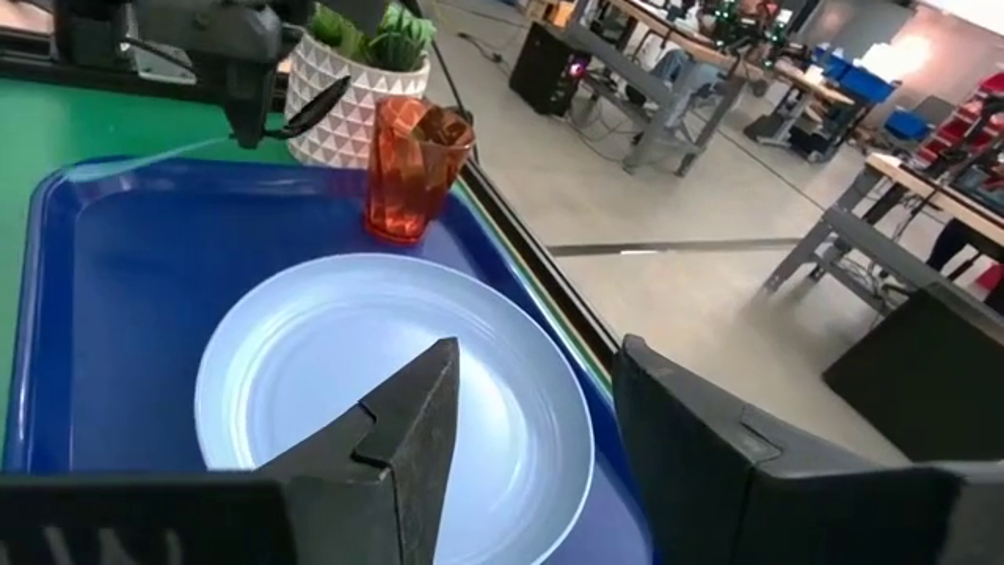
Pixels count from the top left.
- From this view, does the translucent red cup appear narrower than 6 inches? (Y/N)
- Y.
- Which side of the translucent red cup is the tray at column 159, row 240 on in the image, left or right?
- Left.
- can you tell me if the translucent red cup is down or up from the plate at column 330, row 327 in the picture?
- Up.
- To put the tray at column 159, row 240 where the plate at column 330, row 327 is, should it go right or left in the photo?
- Right.
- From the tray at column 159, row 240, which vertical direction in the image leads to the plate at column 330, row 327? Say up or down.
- Down.
